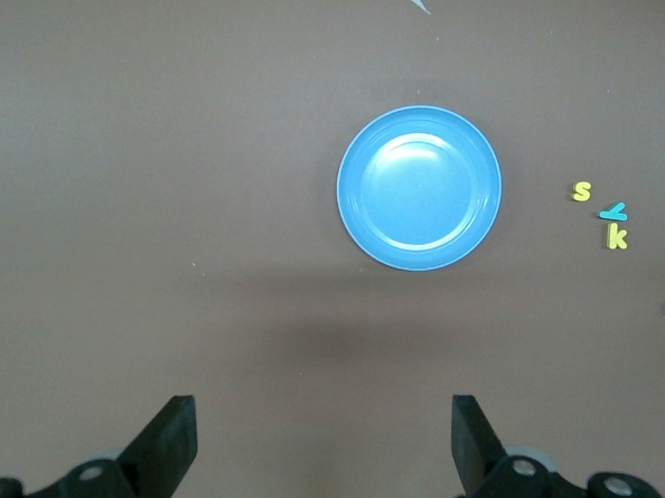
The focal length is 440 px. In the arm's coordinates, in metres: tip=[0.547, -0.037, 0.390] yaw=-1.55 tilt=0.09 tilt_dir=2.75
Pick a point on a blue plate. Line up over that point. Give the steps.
Blue plate: at (420, 175)
Spot straight below the gripper: (354, 241)
Error right in the image ≈ 0.081 m
Error up in the image ≈ 0.078 m
Image right, in the arm's axes = (cos(yaw), sin(yaw)) = (cos(-1.55), sin(-1.55)) = (0.021, -1.000)
Image up, in the arm's axes = (-sin(yaw), cos(yaw)) = (1.000, 0.021)
Move = error right × image right + error up × image up = 0.081 × (0.021, -1.000) + 0.078 × (1.000, 0.021) = (0.080, -0.079) m
Target = tip + move = (0.547, -0.037) + (0.080, -0.079) = (0.627, -0.116) m
Distance to move = √(0.080² + (-0.079)²) = 0.112 m
Lined up to begin with (within 0.02 m)? 0.112 ≥ 0.02, so no
